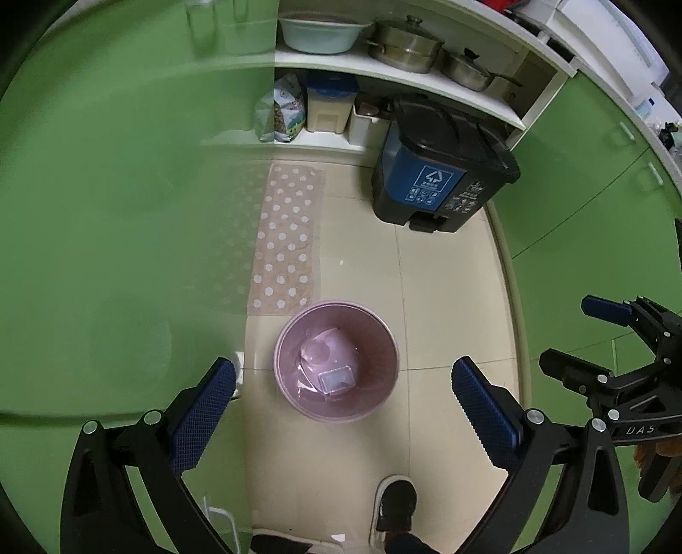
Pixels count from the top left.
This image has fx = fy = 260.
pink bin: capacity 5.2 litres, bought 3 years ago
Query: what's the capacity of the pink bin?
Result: 5.2 litres
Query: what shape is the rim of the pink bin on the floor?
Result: round
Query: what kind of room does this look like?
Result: a kitchen
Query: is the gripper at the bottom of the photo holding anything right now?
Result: no, it's open and empty
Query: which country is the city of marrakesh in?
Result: marrakesh is in morocco.
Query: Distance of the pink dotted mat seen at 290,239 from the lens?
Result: 810 mm
